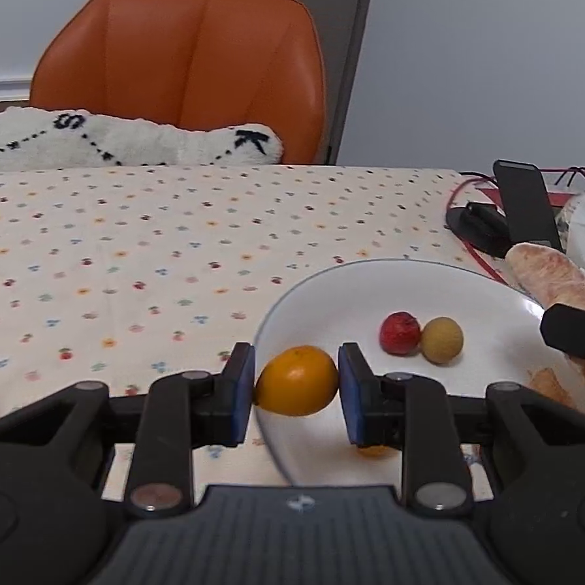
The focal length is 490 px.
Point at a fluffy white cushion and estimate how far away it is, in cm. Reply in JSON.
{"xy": [19, 137], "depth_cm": 61.7}
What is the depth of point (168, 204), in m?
0.391
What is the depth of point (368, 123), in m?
1.696
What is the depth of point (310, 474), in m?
0.179
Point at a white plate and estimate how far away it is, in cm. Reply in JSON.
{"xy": [345, 302], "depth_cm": 27.3}
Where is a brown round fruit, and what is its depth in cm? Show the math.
Location: (440, 337)
Endpoints: (442, 316), (442, 364)
Apparent span = 364 - 316 = 48 px
Actual span ≈ 2.7 cm
Distance from the camera = focal length × actual span / apparent span = 490 × 2.7 / 48 = 27.6 cm
